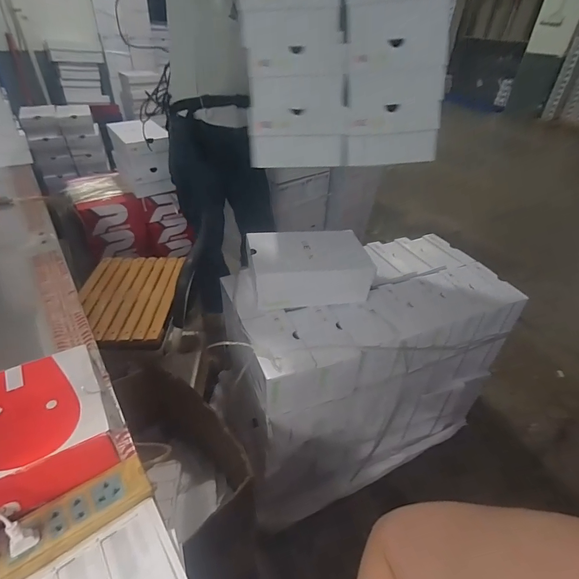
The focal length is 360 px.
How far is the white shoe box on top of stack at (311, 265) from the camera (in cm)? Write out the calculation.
Endpoints: (250, 274), (375, 266)
True size ≈ 32.8 cm
Size in pixels = √((375 - 250)² + (274 - 266)²) = 125 px
Depth = focal length · true size / size in pixels = 360 · 32.8 / 125 = 94.5 cm
